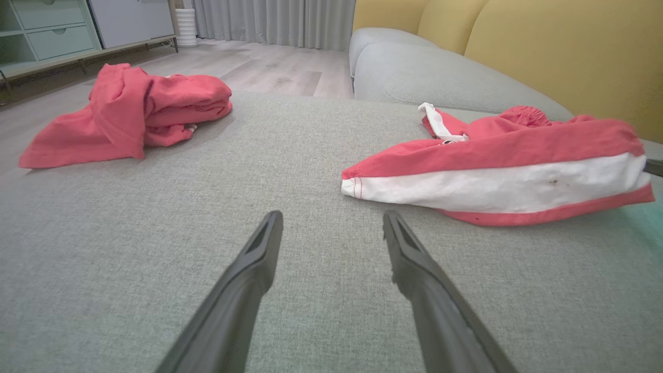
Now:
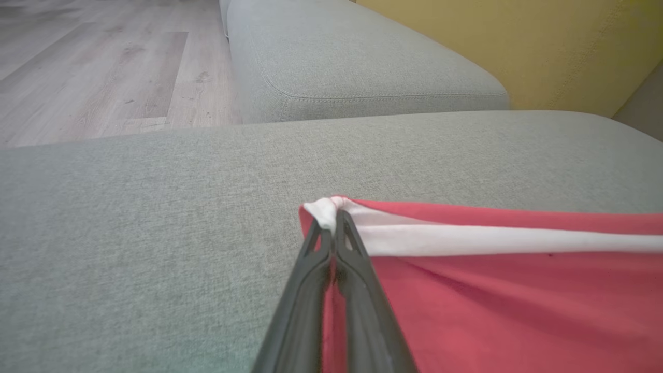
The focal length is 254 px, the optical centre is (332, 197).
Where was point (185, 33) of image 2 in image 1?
[319, 73]
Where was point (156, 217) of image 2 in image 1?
[349, 109]
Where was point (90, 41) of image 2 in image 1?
[256, 71]
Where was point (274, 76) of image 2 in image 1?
[391, 89]
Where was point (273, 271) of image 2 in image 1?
[392, 124]
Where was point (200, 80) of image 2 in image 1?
hidden
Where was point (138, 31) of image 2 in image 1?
[287, 69]
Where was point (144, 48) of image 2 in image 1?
[290, 80]
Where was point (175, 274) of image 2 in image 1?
[358, 118]
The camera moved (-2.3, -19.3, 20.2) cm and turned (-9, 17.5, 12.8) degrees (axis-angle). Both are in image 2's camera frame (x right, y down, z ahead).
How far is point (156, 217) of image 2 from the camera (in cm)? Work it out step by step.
Match in image 1: (349, 109)
Lens distortion: small
With the camera's turn undone = (349, 109) rotated by (9, -17.5, -12.8) degrees = (242, 64)
Shift in y = 64 - 217 = -153 px
Pixels from centre = 64 - 197 = -133 px
Depth = (focal length * move down - pixels from centre * move ahead) / shift = (254 * (-19.3) - (-133) * 20.2) / (-153) = (-4902.2 - (-2686.6)) / (-153) = -2215.6 / (-153) = 14.5 cm
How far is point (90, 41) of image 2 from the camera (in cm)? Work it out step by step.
Match in image 1: (256, 71)
Lens distortion: too large to triangulate
Estimated depth ~ 142.0 cm
